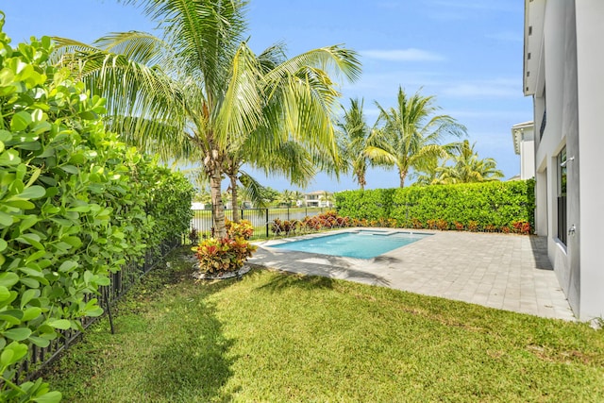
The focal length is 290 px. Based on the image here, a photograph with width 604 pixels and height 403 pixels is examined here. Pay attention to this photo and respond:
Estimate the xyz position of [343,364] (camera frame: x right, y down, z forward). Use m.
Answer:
(0.47, 1.82, 3.22)

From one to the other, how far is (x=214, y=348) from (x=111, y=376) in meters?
1.09

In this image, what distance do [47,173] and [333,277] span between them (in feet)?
19.0

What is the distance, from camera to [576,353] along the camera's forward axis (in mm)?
3371

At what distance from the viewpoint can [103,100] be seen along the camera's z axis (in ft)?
7.97

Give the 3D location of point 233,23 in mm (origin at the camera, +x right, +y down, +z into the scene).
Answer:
(-1597, -4163, 6742)

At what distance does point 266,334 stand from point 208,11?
6.08 meters

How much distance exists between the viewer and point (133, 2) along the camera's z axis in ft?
19.0

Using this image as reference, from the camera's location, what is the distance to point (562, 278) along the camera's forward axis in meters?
5.51

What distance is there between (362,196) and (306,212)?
4098 mm

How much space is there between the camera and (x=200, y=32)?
588cm

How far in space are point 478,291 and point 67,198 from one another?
646cm

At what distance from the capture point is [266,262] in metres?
8.53

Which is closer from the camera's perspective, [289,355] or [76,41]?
[289,355]

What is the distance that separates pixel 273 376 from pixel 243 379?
0.30 meters

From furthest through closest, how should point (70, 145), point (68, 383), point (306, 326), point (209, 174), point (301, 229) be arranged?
point (301, 229) → point (209, 174) → point (306, 326) → point (68, 383) → point (70, 145)

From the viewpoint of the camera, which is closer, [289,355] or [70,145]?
[70,145]

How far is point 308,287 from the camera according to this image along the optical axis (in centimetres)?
604

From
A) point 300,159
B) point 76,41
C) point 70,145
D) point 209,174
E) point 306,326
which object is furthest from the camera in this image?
point 300,159

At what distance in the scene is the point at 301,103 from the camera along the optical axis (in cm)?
570

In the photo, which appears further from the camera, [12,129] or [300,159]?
[300,159]

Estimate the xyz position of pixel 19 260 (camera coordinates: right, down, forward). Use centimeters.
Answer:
(-136, 28, 139)

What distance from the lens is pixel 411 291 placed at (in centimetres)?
570
